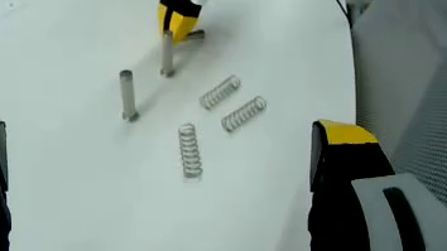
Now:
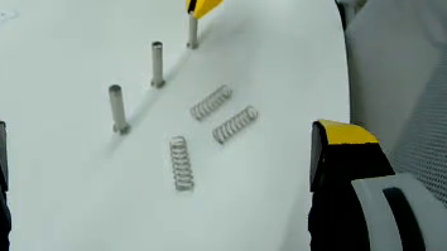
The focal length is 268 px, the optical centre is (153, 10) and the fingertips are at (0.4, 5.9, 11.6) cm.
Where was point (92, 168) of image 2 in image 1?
[100, 155]
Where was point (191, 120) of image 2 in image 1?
[200, 109]
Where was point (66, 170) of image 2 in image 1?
[72, 158]
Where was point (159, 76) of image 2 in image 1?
[169, 65]
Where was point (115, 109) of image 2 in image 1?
[125, 94]
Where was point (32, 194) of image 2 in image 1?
[36, 183]
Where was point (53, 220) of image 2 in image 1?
[57, 209]
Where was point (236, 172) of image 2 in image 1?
[244, 161]
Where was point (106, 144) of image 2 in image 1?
[114, 132]
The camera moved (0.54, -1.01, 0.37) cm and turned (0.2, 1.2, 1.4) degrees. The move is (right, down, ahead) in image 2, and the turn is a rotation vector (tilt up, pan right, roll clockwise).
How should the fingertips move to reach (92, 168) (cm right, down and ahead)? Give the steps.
In image 1: (100, 155)
Lens distortion: too large to triangulate
Depth by eye: about 20.9 cm
Right of the camera: about -5.5 cm
Down from the camera: about 14.4 cm
From the fingertips = (right, down, depth) - fingertips = (-5.5, 14.4, 20.9) - (0.4, 5.9, 11.6) = (-5.9, 8.5, 9.3) cm
Would closing now pinch that exact spot? no
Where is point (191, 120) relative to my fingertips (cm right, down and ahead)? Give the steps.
In image 1: (200, 109)
Lens distortion: too large to triangulate
Depth by eye: about 26.1 cm
Right of the camera: about 4.0 cm
Down from the camera: about 11.5 cm
From the fingertips = (right, down, depth) - fingertips = (4.0, 11.5, 26.1) - (0.4, 5.9, 11.6) = (3.6, 5.6, 14.5) cm
Would closing now pinch that exact spot? no
